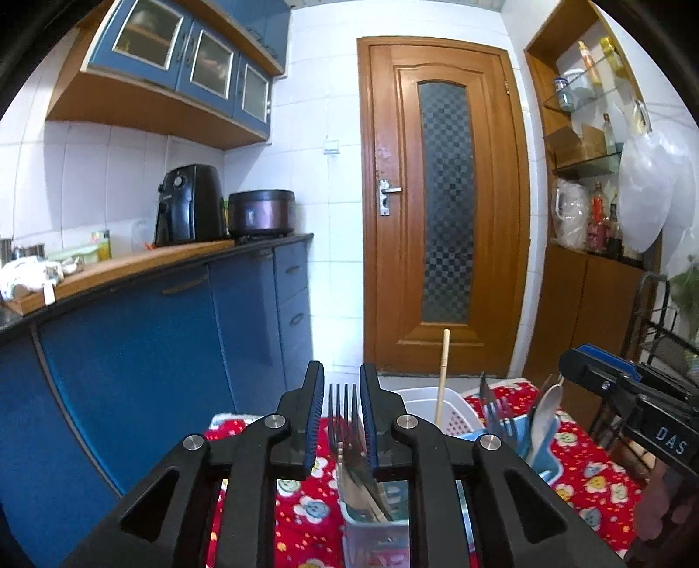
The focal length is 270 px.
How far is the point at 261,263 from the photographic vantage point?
0.892 metres

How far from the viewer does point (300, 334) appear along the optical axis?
1329 mm

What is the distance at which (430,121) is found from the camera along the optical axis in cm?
108.0

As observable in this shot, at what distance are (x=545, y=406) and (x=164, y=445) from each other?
663mm

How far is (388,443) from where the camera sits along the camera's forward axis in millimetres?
70

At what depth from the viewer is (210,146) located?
1.151 metres

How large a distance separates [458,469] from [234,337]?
2.545 ft

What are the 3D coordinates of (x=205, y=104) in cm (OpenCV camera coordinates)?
(-50.6, -71.3, 69.8)

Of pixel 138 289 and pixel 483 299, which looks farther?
pixel 483 299

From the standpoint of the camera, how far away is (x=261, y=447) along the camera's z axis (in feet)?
0.211

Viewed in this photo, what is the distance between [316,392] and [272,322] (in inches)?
37.09

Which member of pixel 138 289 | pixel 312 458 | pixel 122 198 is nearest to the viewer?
pixel 312 458

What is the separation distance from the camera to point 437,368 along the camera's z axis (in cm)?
142.1

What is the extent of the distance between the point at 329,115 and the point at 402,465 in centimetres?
148.2

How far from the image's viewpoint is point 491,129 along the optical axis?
1.015 meters

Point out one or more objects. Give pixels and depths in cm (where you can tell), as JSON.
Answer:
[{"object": "wooden countertop", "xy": [144, 258], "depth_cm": 42.1}, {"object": "brown wooden door", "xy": [441, 205], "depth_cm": 119.8}, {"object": "fork", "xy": [344, 419]}]

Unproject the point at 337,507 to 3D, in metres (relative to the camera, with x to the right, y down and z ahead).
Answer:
(-0.008, 0.233, 0.237)

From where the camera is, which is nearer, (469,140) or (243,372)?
(243,372)
